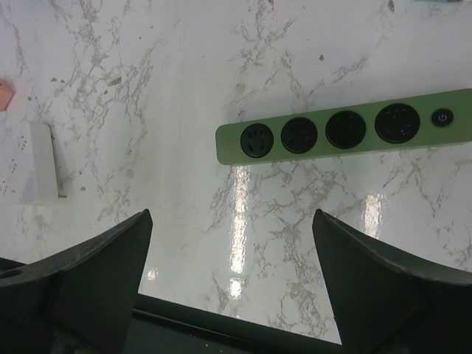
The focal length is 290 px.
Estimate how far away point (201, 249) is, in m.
0.368
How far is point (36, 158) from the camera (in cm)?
42.0
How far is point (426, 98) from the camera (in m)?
0.254
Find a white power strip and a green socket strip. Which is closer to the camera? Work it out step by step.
White power strip: pixel (28, 182), depth: about 41.5 cm
Green socket strip: pixel (441, 119), depth: about 24.9 cm
Compare the depths: 24.9 < 41.5
Closer to the camera: green socket strip
